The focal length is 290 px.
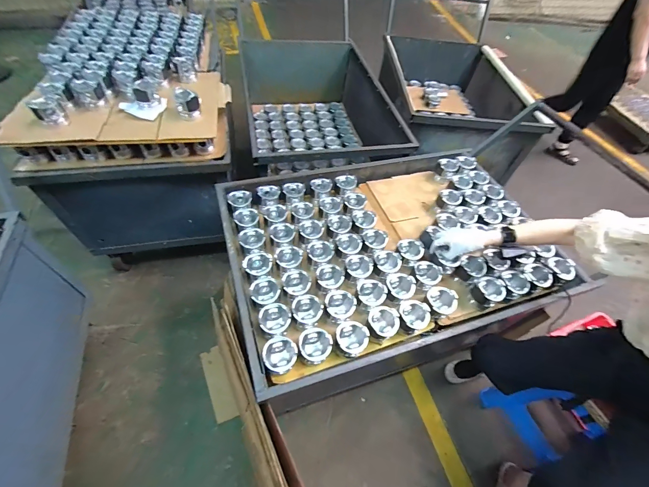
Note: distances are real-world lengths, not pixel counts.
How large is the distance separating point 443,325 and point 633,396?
0.520 meters

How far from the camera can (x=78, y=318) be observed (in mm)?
1054

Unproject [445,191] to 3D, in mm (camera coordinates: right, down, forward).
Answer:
(475, -207, 1169)

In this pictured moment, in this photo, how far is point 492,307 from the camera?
92.9 centimetres

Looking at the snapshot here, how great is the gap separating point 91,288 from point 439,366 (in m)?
1.712

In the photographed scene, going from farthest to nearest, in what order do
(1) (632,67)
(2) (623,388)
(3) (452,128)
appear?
(1) (632,67), (3) (452,128), (2) (623,388)

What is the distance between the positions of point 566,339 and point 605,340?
9.3 centimetres

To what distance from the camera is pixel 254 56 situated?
1922mm

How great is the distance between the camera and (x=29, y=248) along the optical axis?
84.9cm

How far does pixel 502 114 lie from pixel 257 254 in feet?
7.378

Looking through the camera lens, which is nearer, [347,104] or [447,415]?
[447,415]

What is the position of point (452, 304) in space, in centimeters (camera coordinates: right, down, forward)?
(37.2, 17.8, 86.4)

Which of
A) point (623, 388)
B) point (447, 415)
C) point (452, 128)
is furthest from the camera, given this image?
point (452, 128)

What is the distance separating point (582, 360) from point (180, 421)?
145.5 cm

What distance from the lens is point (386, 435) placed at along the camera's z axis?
1259mm

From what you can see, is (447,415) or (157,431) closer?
(157,431)

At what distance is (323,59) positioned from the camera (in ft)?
6.763

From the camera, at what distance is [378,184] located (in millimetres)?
1261

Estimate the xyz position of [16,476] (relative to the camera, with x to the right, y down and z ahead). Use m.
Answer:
(-0.758, 0.572, 0.696)

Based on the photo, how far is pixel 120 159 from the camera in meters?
1.058

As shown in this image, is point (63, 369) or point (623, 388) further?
point (63, 369)

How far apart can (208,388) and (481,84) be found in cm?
268.2

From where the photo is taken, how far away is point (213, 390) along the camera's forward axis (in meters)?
1.238
